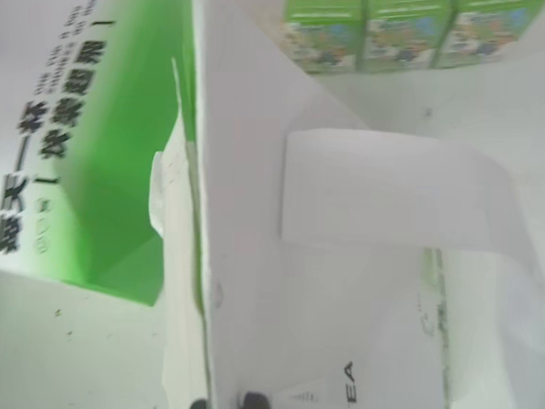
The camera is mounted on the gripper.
**Estimate the depth separation of the point at (370, 54) relative to the point at (17, 104).**
Depth difference is 2.8 in.

**Is the point at (335, 45) more than 22 in from where the picture was taken? Reply YES or NO.**
NO.

**How far from the camera would you say the point at (46, 397) is?**
Somewhere near 13.0 in.

